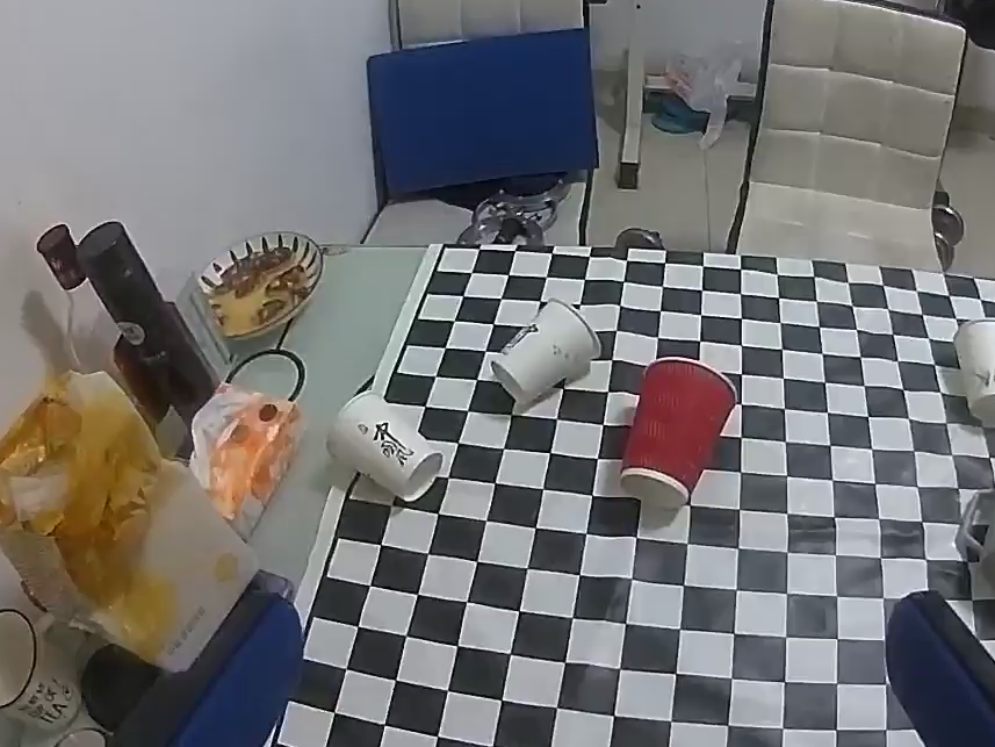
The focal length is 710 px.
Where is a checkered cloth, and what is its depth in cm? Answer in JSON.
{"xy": [562, 706], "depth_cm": 51.0}
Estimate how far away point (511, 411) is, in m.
0.687
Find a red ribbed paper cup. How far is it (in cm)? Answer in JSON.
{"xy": [685, 402], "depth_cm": 60.6}
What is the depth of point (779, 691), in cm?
51.0
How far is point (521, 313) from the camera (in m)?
0.771
